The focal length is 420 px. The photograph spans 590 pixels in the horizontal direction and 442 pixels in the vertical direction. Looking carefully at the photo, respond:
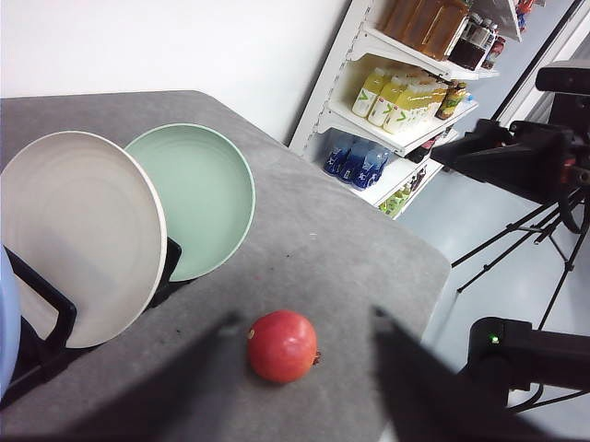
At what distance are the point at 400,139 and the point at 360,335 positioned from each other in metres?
1.24

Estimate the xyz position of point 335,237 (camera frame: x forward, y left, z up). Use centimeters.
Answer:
(81.5, -5.5, -3.3)

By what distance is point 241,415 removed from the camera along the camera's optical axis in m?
0.44

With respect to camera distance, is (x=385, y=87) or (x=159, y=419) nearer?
(x=159, y=419)

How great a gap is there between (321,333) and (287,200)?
13.38 inches

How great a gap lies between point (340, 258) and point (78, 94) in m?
0.61

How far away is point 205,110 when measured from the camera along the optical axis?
1.05m

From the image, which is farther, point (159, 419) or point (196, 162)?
point (196, 162)

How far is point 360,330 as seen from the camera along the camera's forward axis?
0.63 m

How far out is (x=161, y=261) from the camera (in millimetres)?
377

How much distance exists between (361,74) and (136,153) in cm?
135.6

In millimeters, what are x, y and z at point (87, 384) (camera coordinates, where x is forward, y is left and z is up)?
(401, 210, -157)

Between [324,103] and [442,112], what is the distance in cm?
102.8

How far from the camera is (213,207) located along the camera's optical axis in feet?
1.78

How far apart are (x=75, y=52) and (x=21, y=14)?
5.19 inches

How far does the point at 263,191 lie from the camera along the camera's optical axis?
83.8cm

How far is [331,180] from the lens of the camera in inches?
40.58

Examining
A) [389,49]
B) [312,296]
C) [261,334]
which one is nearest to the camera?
[261,334]

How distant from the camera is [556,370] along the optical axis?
0.47 metres

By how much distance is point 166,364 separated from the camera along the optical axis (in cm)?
45.3

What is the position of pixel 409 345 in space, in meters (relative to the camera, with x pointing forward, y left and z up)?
(0.102, -0.025, -0.030)

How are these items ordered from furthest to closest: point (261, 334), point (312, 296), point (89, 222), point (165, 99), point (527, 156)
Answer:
point (165, 99), point (312, 296), point (261, 334), point (89, 222), point (527, 156)

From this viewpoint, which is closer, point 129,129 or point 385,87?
point 129,129
